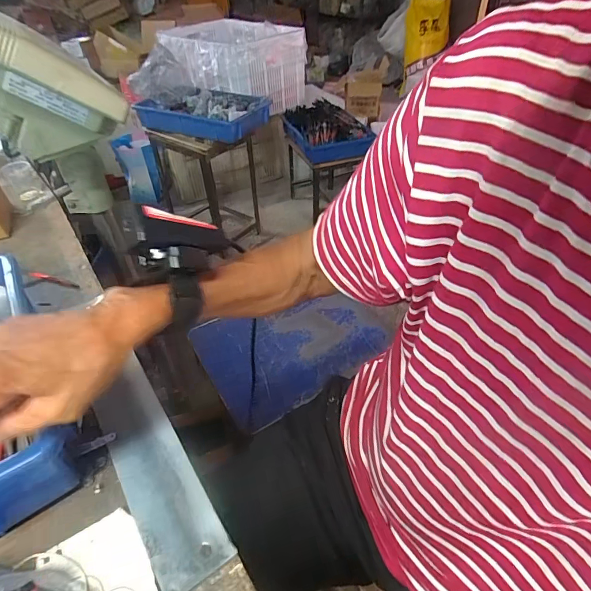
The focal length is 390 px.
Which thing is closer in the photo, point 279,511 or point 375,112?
point 279,511

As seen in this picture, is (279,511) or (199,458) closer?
(279,511)

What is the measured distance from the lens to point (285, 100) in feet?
6.004

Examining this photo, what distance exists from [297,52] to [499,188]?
5.987 feet

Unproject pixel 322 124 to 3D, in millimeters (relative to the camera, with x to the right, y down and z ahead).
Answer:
(107, -665, 1504)

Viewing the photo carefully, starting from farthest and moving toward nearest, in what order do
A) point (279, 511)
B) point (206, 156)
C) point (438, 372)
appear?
point (206, 156)
point (279, 511)
point (438, 372)

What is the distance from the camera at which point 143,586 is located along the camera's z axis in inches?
10.07

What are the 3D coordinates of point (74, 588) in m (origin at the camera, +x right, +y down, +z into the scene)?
(-0.147, 0.195, 0.257)

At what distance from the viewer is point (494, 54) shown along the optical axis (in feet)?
0.556

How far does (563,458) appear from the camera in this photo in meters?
0.189

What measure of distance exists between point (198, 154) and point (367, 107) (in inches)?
35.63

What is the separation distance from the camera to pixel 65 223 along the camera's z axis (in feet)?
2.017

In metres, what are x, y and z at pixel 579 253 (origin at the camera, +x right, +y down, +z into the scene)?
(0.116, -0.017, 0.157)

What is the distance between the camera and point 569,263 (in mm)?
161

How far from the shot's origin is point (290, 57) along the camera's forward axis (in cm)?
167.5

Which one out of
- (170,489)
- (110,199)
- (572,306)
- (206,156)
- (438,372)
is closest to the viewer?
(572,306)

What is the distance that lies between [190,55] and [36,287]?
1.547 m

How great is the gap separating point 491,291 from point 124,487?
299mm

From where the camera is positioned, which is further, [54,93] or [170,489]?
[54,93]

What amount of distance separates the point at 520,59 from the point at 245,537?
1.393ft

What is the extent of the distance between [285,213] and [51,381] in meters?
1.746

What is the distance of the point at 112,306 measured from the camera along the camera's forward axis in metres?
0.246

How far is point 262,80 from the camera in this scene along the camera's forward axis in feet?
5.363
